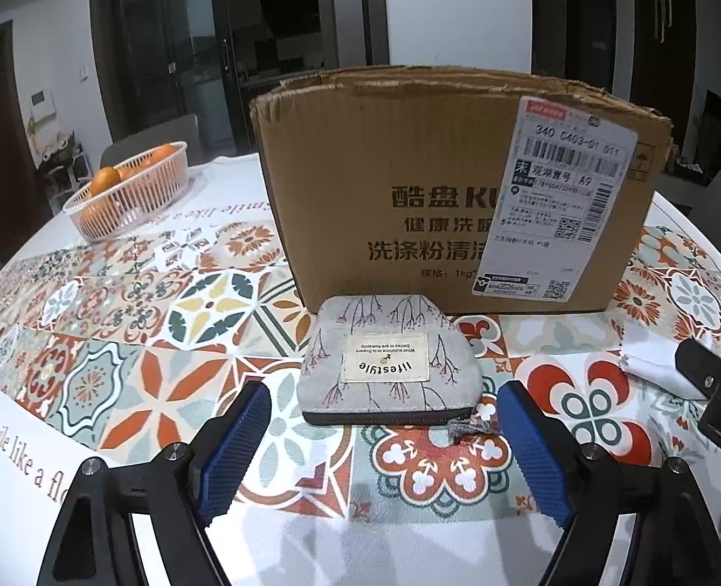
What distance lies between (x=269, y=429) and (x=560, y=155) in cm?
21.5

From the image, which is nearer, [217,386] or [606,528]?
[606,528]

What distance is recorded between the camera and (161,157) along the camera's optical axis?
472 mm

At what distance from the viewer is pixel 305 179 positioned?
16.4 cm

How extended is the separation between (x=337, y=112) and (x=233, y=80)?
1577mm

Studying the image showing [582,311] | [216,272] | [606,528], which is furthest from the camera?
[216,272]

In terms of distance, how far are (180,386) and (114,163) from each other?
80.2cm

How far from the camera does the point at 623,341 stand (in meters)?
0.18

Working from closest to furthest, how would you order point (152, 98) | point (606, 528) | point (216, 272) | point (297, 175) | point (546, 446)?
point (606, 528) < point (546, 446) < point (297, 175) < point (216, 272) < point (152, 98)

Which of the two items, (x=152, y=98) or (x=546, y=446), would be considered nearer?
(x=546, y=446)

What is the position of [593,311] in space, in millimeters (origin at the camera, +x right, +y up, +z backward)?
(178, -14, -208)

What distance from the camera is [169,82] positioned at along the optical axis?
1267 mm

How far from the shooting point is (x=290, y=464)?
155 mm

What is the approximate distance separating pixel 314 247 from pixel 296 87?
0.12 m

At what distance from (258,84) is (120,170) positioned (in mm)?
3068

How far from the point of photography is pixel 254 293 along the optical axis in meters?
0.27

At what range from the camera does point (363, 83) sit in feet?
0.42

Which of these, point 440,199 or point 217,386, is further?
point 217,386

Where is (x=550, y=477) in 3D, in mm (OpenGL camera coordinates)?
(45, -45, -61)

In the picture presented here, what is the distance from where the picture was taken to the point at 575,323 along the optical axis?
0.667ft

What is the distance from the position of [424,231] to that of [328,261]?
0.06m

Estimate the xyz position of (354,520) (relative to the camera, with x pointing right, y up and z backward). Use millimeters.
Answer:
(-5, -107, -130)

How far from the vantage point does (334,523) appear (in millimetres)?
130
